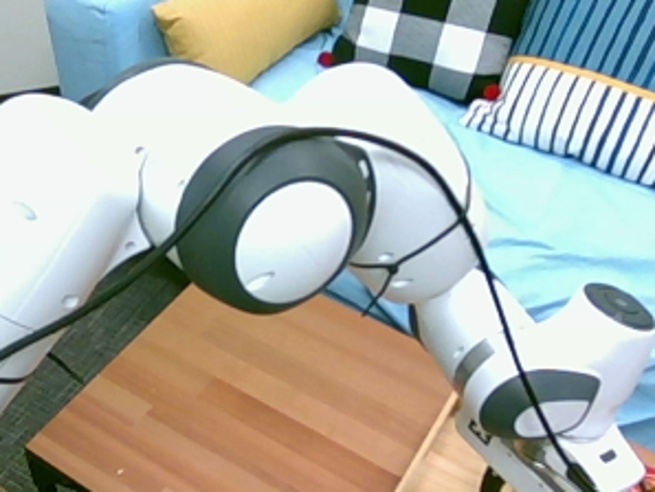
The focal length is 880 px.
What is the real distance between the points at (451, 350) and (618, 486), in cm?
20.0
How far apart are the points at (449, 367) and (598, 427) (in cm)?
15.3
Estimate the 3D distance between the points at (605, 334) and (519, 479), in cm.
22.6
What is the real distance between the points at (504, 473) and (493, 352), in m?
0.230
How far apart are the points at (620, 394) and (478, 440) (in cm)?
19.8
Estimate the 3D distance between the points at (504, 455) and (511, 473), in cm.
1.9
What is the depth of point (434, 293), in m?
0.611
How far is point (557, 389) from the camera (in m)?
0.735
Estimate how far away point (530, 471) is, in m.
0.896
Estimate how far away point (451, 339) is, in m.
0.797
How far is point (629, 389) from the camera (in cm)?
78.7
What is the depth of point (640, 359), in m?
0.766
